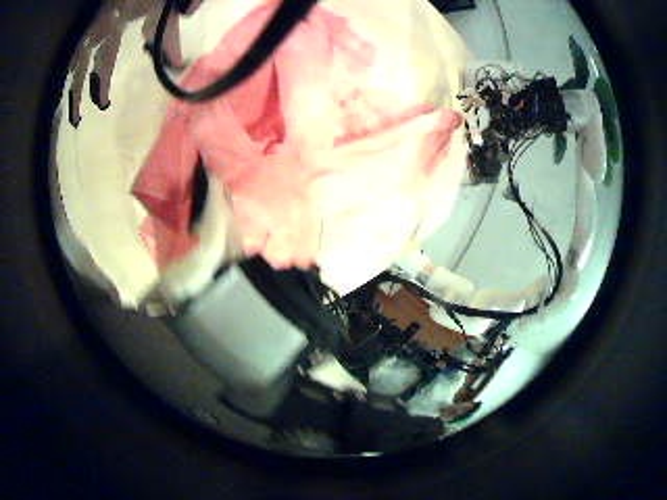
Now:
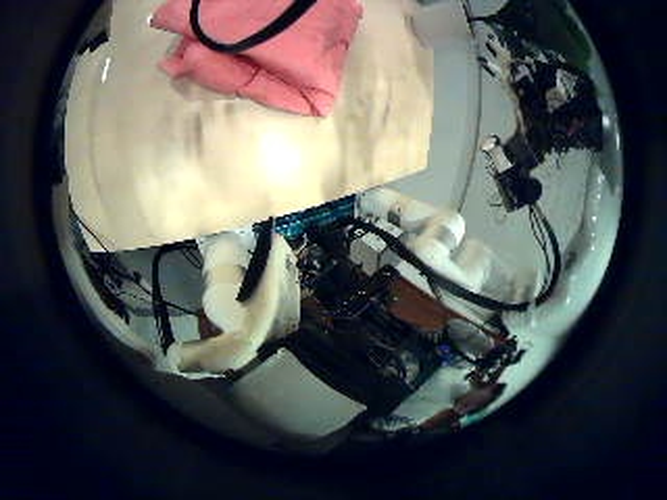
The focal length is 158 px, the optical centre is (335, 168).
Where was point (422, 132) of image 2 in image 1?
[453, 191]
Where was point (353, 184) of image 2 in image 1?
[393, 259]
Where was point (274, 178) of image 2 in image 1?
[338, 281]
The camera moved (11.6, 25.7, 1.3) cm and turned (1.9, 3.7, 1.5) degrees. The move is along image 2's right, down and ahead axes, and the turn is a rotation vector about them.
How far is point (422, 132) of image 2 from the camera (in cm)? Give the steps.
Same point in image 1: (453, 191)
Lens distortion: too large to triangulate
Depth by eye ≈ 59.4 cm
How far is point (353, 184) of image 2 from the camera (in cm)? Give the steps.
Same point in image 1: (393, 259)
Lens distortion: too large to triangulate
Depth by eye ≈ 43.2 cm
